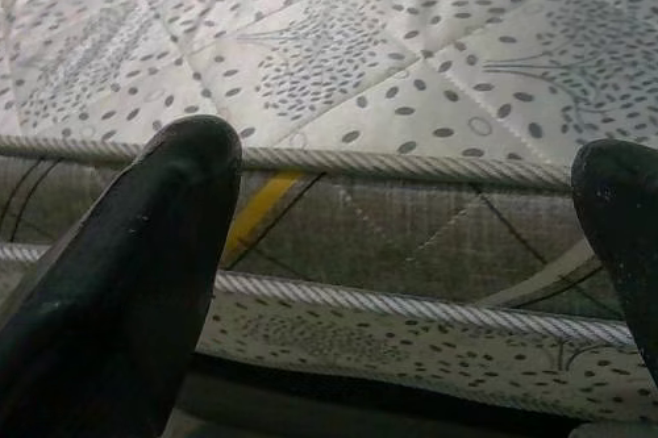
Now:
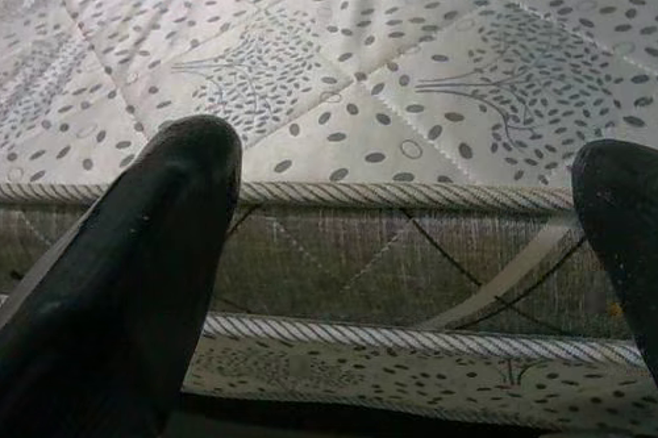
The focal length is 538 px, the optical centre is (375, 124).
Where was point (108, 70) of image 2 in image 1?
[174, 38]
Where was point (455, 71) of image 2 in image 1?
[524, 53]
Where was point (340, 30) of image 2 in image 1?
[405, 9]
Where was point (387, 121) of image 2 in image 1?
[455, 98]
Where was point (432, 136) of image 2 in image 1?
[501, 114]
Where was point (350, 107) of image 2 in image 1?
[418, 83]
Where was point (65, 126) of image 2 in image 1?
[133, 90]
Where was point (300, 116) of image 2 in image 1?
[367, 89]
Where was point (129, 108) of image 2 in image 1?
[196, 75]
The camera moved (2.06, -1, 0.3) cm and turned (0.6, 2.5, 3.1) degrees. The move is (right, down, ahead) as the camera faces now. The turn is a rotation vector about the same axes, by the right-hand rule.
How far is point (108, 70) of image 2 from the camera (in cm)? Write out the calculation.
In image 1: (174, 38)
Lens distortion: small
Without the rotation = (174, 38) rotated by (-0.6, -2.5, -3.1) degrees = (143, 54)
Shift in x = 143 − 108 = 35 px
Pixels from centre = 143 − 375 = -232 px
Depth = (focal length × move right − pixels from centre × move ahead) / shift = (538 × 2.06 − (-232) × 0.3) / 35 = (1108.28 − (-69.6)) / 35 = 1177.88 / 35 = 33.7 cm
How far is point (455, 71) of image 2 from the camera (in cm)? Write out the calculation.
In image 1: (524, 53)
Lens distortion: small
Without the rotation = (524, 53) rotated by (-0.6, -2.5, -3.1) degrees = (495, 52)
Shift in x = 495 − 455 = 40 px
Pixels from centre = 495 − 375 = 120 px
Depth = (focal length × move right − pixels from centre × move ahead) / shift = (538 × 2.06 − 120 × 0.3) / 40 = (1108.28 − 36) / 40 = 1072.28 / 40 = 26.8 cm
